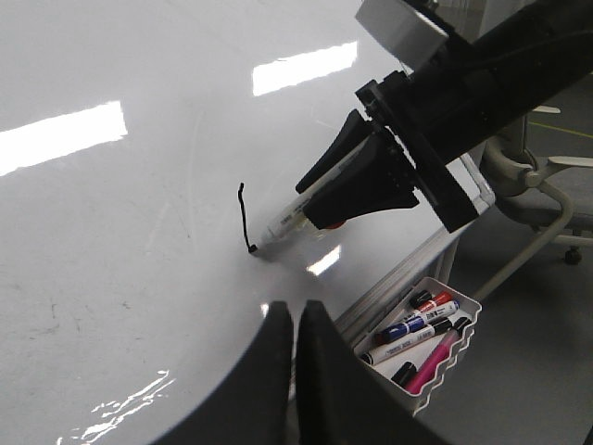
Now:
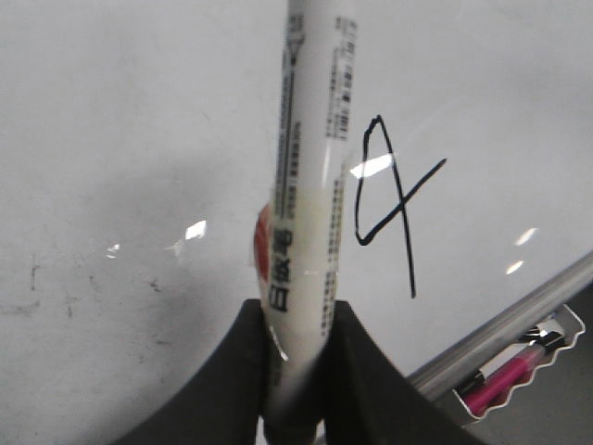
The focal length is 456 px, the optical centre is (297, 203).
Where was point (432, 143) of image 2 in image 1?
[282, 185]
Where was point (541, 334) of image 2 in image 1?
[451, 320]
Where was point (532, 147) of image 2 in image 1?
hidden
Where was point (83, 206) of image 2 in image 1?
[74, 257]
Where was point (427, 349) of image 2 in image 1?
hidden
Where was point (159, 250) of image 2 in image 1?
[123, 275]
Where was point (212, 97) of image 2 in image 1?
[133, 186]
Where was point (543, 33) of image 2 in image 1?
[338, 109]
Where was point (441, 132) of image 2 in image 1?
[286, 178]
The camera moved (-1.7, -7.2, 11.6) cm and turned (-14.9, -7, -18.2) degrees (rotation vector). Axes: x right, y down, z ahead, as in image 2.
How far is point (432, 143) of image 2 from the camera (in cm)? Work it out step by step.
Match in image 1: (282, 185)
Lens distortion: small
Without the rotation = (282, 185) rotated by (14.9, 7, 18.2) degrees = (364, 69)
Disparity in y = 69 − 143 = -74 px
Pixels from centre = 69 − 203 = -134 px
Depth = (focal length × move down − pixels from centre × move ahead) ÷ disparity = (456 × (-7.2) − (-134) × 11.6) ÷ (-74) = (-3283.2 − (-1554.4)) ÷ (-74) = -1728.8 ÷ (-74) = 23.4 cm
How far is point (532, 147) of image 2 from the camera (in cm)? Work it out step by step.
Match in image 1: hidden, so can't triangulate
Depth ≈ 29.4 cm
